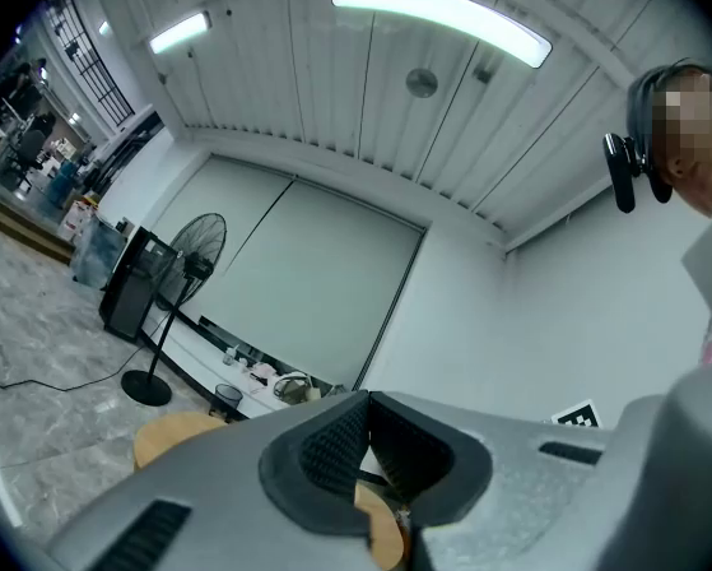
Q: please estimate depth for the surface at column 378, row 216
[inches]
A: About 84.9 in from the camera.
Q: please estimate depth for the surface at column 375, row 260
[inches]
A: About 78.9 in from the camera.
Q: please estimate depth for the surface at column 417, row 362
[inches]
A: About 59.3 in from the camera.
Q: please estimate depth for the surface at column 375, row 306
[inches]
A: About 73.8 in from the camera.
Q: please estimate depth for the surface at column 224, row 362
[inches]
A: About 58.5 in from the camera.
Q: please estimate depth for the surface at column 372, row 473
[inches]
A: About 46.3 in from the camera.
